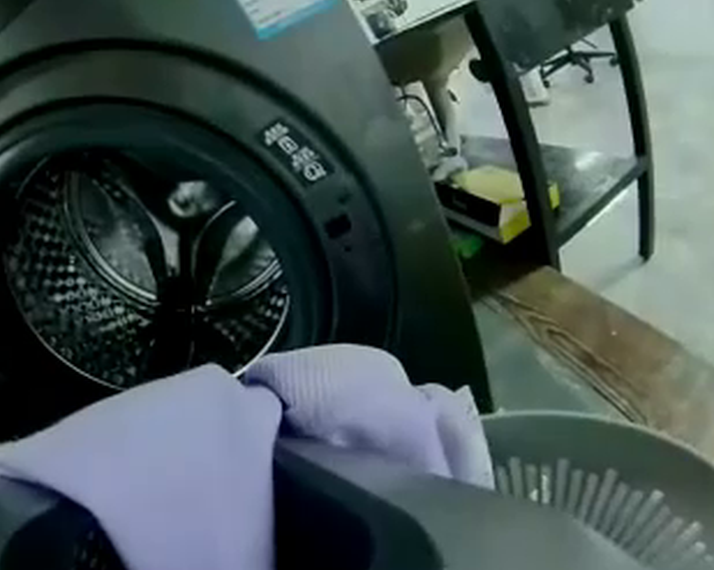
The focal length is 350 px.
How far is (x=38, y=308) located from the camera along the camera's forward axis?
0.314 m

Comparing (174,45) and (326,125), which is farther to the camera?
(326,125)

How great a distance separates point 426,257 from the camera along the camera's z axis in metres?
0.302

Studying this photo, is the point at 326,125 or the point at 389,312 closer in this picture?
the point at 326,125

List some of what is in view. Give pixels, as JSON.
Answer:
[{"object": "table", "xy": [539, 26]}, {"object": "cloth", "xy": [195, 513]}]

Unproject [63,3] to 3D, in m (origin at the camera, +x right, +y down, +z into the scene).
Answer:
(-0.165, -0.180, 0.125)

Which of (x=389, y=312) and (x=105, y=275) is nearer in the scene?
(x=389, y=312)

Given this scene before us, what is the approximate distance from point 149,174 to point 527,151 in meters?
0.728

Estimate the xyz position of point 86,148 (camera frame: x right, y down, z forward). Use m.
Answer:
(-0.183, -0.098, 0.183)

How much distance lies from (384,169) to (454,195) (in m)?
0.700

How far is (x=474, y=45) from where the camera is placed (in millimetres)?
551

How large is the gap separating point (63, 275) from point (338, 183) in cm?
59.0

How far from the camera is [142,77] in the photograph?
171 mm

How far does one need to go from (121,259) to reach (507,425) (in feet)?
2.394

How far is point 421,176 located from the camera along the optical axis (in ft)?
0.885

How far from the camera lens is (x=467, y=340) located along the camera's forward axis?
0.370 meters

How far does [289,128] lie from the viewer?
22.2 centimetres

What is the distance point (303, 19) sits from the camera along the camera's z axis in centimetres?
18.8
